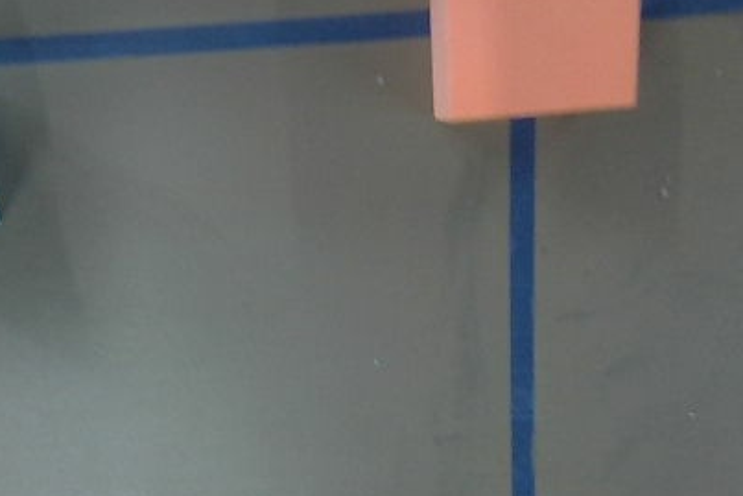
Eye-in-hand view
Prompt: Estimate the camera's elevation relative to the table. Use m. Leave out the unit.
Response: 0.341

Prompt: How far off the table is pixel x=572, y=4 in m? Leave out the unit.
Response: 0.063

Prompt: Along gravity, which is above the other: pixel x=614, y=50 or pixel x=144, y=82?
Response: pixel x=614, y=50

